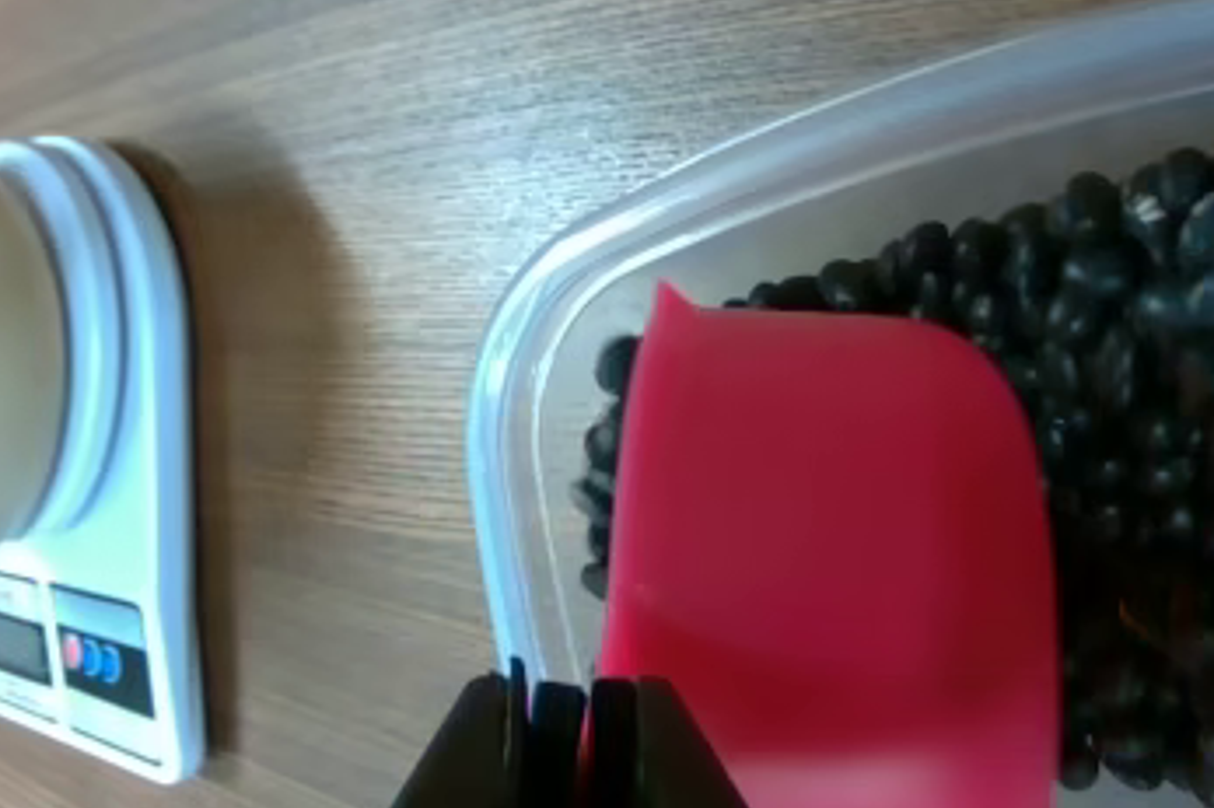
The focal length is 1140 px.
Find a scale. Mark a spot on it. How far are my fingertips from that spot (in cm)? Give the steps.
Where the fingertips would meet: pixel (574, 732), depth ≈ 9.5 cm
Scale: pixel (78, 592), depth ≈ 39.0 cm
Forward = object depth − fingertip depth = 39.0 − 9.5 = 29.5 cm
Right of the fingertips ≈ -17.2 cm
Down from the fingertips ≈ 6.1 cm
Total distance = √(forward² + right² + down²) = √(29.5² + (-17.2)² + 6.1²) = 34.7 cm
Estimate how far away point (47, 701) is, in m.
0.417
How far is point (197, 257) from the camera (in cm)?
38.2
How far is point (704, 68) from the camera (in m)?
0.252
